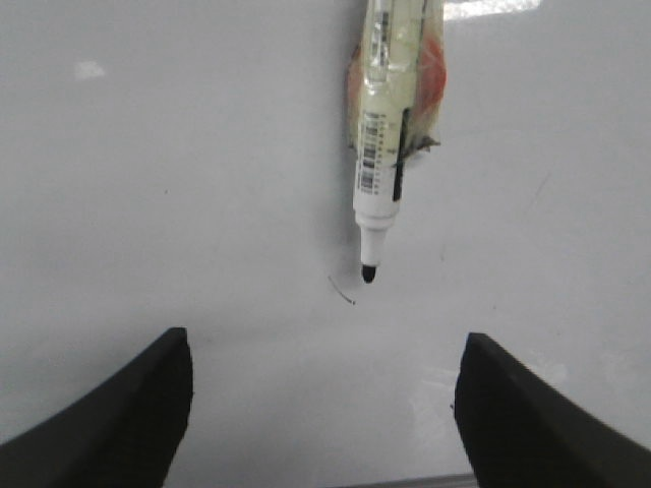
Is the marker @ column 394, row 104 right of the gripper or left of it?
right

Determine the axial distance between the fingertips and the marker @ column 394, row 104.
approximately 0.042 m

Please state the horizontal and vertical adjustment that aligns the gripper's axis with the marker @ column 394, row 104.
right 0.020 m and up 0.054 m

